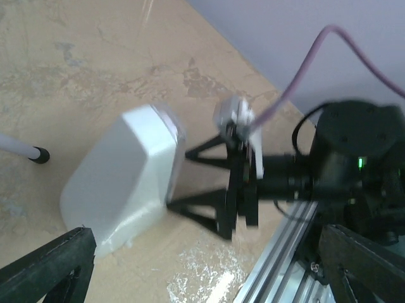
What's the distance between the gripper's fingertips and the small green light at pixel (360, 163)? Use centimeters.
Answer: 15
